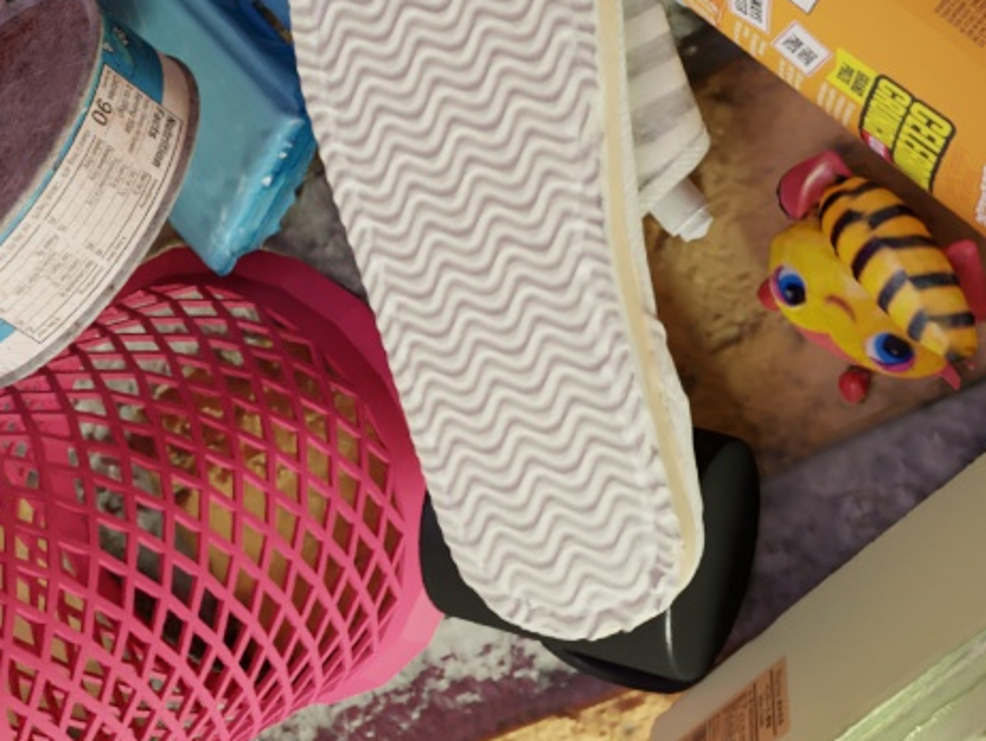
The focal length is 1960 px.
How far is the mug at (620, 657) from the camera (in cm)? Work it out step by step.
Endpoints: (420, 554), (757, 554)
Physical size: about 11.1 cm
Apparent size = 757 - 420 = 337 px
Depth = focal length * physical size / apparent size = 1960 * 11.1 / 337 = 64.6 cm
